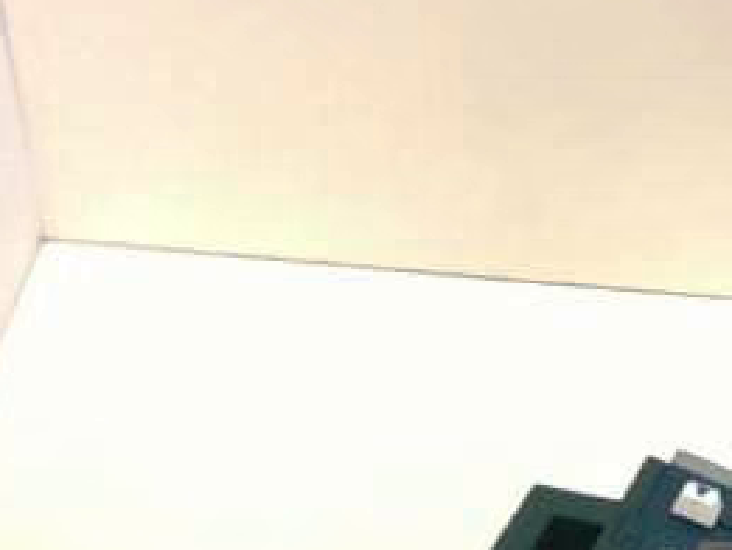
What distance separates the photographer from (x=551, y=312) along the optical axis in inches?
28.38

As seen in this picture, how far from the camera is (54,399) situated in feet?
2.21

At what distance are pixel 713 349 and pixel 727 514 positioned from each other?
209 mm

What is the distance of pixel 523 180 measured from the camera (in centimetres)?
69.3

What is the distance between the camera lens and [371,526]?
0.61 metres

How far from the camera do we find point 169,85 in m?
0.69

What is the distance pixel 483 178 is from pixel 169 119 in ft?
0.56

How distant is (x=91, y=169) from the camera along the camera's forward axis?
0.73 m

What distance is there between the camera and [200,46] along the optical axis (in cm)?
66.9

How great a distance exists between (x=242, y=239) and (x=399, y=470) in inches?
7.36

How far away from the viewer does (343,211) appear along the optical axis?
725 mm

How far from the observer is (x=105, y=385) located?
0.68 meters

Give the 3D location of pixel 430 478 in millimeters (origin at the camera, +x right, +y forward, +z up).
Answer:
(34, 631, -105)

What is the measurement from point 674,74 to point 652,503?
0.797 feet

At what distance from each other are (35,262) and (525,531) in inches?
14.45

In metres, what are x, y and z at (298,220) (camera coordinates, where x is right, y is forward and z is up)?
(-0.034, 0.734, 0.030)

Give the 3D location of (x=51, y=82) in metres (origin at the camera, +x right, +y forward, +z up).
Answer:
(-0.156, 0.697, 0.098)
